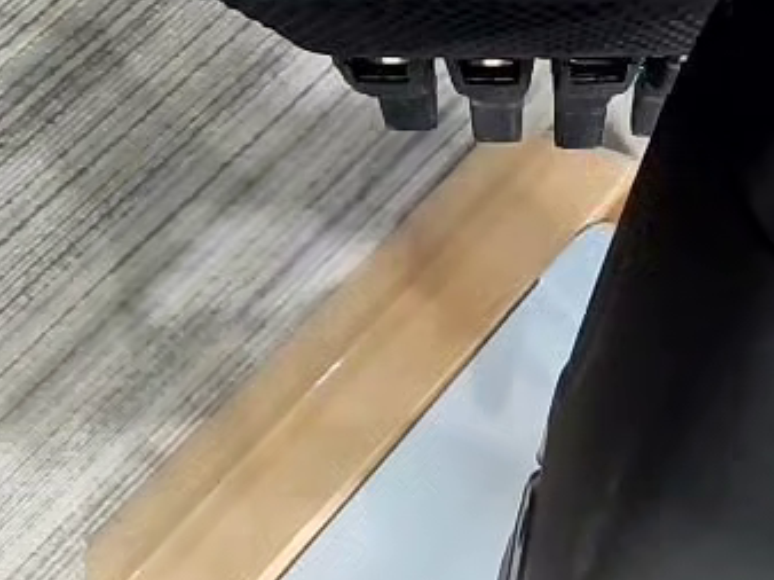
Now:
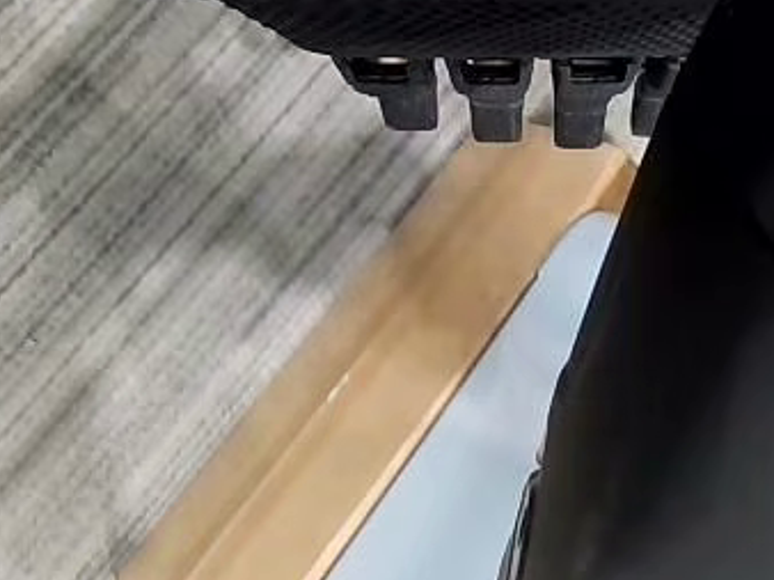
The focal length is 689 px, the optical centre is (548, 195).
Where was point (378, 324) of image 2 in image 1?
[373, 315]
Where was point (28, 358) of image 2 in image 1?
[20, 314]
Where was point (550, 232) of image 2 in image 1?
[555, 240]
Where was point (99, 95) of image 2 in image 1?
[117, 59]
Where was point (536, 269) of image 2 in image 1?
[539, 273]
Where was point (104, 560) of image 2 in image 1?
[76, 524]
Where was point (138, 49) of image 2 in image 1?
[161, 16]
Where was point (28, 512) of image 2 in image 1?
[5, 468]
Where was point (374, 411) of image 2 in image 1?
[360, 402]
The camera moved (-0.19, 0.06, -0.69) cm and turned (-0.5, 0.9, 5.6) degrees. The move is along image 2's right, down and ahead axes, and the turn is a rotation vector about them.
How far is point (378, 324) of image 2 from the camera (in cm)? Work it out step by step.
In image 1: (373, 315)
Lens distortion: small
With the camera's turn undone = (373, 315) rotated by (0.5, -0.9, -5.6) degrees = (374, 326)
Shift in x = 374 - 378 = -4 px, too small to triangulate
Estimated depth ≈ 54.6 cm
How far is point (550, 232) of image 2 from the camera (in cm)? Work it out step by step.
In image 1: (555, 240)
Lens distortion: small
With the camera's turn undone = (555, 240) rotated by (0.5, -0.9, -5.6) degrees = (548, 234)
Shift in x = 548 - 550 = -2 px, too small to triangulate
Estimated depth ≈ 51.8 cm
